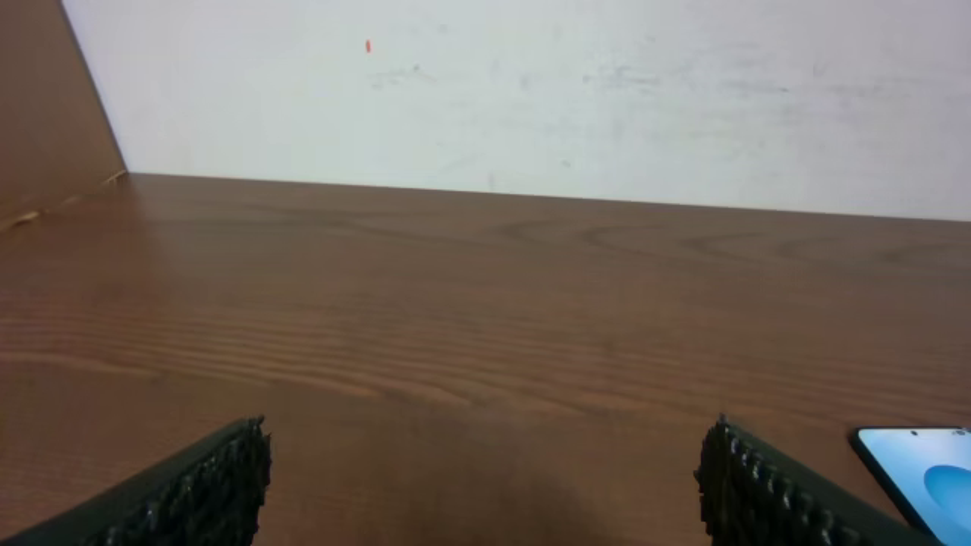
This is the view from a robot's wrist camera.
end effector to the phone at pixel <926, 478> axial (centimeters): 12.5
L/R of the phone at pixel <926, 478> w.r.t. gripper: right
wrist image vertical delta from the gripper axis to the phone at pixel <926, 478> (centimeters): down by 15.2
